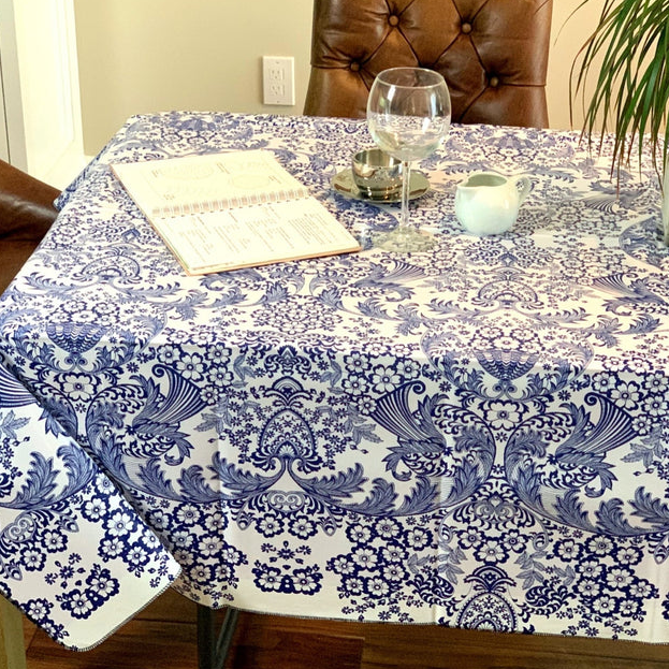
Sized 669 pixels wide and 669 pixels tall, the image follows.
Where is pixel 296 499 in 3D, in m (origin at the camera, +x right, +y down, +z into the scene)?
(-0.04, 0.17, 1.11)

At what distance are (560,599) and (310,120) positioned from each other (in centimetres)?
86

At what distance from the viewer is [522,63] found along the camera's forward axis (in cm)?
199

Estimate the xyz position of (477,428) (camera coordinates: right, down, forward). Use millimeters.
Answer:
(137, 91, 1045)

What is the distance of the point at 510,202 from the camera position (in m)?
1.28

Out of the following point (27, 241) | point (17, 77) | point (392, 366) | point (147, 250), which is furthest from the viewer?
point (17, 77)

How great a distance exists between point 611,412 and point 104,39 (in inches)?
83.6

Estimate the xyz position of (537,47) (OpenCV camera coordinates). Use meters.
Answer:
(0.37, -0.53, 1.98)

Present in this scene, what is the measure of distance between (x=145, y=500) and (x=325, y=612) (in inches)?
9.0

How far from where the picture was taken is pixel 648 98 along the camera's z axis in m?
1.18

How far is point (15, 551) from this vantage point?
3.68ft

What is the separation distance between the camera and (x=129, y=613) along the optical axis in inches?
45.3

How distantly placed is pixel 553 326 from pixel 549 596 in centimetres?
29

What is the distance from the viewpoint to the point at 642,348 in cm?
103

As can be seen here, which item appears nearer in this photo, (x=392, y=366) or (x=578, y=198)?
(x=392, y=366)

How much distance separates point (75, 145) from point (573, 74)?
1329 millimetres

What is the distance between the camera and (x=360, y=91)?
79.6 inches

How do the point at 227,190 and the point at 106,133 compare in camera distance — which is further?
the point at 106,133

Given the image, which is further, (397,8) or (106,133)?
(106,133)

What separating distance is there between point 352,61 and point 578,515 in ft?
3.89

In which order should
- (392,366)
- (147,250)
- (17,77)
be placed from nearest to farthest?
1. (392,366)
2. (147,250)
3. (17,77)

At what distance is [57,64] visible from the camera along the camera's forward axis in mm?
2830

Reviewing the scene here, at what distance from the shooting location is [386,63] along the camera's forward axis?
200cm
